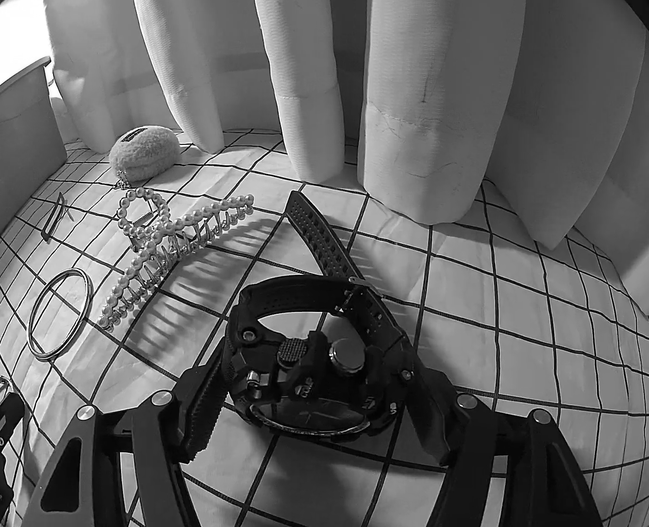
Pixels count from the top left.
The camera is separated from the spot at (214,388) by 8 centimeters.
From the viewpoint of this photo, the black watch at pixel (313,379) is 7 centimeters away.
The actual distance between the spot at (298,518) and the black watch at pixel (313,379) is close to 7 centimeters.
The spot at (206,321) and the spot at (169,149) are 17 centimeters apart.
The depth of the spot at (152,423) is 6 centimeters.
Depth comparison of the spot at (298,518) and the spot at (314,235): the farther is the spot at (314,235).
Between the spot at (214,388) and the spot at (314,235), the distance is 9 centimeters.
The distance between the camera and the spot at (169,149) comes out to 20 centimeters.
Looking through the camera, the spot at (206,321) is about 13 centimeters away.
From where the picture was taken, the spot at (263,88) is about 23 centimeters away.
